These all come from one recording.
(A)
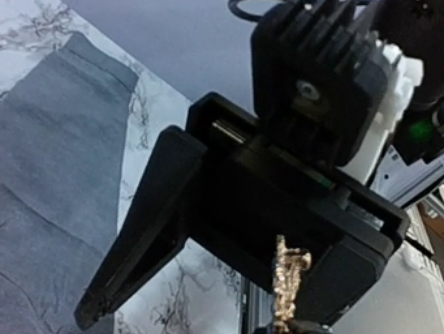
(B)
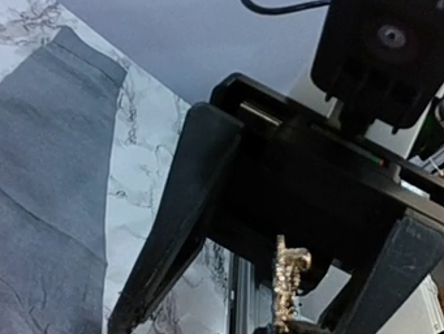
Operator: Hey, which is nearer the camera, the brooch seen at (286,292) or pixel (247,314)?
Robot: The brooch seen at (286,292) is closer.
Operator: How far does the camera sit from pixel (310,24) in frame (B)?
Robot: Roughly 25.2 inches.
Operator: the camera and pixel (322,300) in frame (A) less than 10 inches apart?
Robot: Yes
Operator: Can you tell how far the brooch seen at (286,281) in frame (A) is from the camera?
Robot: 3.7 inches, roughly.
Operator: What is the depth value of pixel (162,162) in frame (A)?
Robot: Approximately 6.4 inches.
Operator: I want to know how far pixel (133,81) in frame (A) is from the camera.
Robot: About 23.5 inches from the camera.
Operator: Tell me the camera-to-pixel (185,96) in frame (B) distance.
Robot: Roughly 29.1 inches from the viewpoint.
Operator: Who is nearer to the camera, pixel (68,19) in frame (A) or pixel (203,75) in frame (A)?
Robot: Pixel (68,19) in frame (A) is closer to the camera.
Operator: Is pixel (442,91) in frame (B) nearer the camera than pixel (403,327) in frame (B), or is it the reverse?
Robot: Closer: pixel (442,91) in frame (B)
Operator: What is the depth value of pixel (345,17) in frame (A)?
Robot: Depth: 4.0 inches.
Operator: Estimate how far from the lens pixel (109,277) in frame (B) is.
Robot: 15.3 inches.
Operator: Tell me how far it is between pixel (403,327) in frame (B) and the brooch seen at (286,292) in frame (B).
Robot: About 29.3 inches, straight-line.
